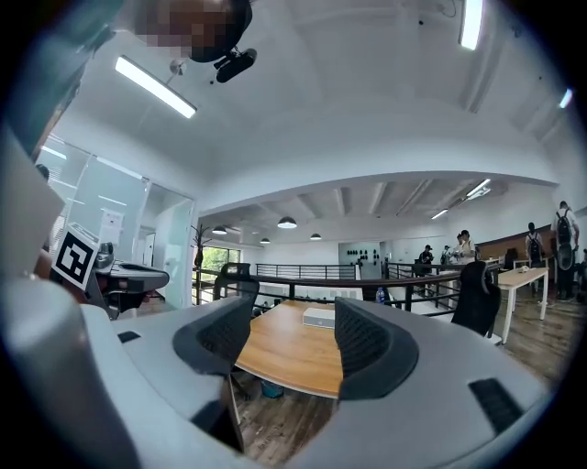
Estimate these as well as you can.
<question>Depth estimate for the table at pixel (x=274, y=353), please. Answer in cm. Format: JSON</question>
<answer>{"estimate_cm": 54.2}</answer>
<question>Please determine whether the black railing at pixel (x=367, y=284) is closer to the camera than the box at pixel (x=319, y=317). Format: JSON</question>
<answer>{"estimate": false}</answer>
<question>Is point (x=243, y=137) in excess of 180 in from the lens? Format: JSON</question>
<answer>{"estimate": false}</answer>
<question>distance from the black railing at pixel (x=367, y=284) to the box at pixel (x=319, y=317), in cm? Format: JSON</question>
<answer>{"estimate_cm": 73.9}</answer>
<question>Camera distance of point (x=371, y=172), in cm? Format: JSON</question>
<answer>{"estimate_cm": 143.3}</answer>
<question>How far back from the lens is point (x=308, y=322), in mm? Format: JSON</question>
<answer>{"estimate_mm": 853}</answer>
